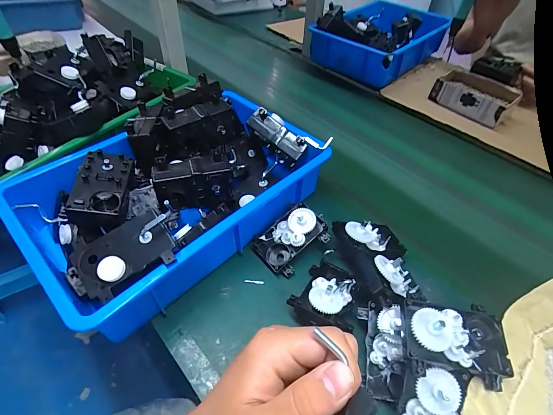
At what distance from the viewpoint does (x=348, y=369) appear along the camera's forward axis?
0.167 m

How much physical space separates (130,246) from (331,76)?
748 millimetres

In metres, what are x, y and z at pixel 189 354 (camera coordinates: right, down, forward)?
(-0.104, 0.177, 0.378)

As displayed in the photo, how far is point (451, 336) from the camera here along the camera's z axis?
31.5cm

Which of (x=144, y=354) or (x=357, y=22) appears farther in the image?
(x=144, y=354)

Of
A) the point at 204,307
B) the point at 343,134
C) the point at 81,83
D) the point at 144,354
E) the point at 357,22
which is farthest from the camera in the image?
the point at 144,354

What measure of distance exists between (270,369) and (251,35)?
4.042 feet

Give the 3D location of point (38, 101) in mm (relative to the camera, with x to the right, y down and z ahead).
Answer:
(-461, -206, 610)

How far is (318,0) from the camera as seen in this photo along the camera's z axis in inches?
41.13

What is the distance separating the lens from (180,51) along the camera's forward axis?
90.6 cm

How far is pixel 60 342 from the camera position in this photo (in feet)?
3.604

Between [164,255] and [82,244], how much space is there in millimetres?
94

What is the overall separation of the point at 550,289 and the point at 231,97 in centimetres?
55.7

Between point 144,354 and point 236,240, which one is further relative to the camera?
point 144,354

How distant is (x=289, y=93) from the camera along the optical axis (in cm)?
96.7

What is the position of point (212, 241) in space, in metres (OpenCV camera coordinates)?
(-0.078, 0.042, 0.385)

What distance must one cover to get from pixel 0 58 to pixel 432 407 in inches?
45.08

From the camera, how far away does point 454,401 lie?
30.5 cm

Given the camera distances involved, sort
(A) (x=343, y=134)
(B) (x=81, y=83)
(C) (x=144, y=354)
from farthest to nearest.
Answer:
(C) (x=144, y=354), (A) (x=343, y=134), (B) (x=81, y=83)

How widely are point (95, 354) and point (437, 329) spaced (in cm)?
113.3

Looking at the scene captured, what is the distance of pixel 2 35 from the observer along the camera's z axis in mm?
700

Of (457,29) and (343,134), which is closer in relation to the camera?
(343,134)

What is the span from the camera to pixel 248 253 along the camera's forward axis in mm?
465
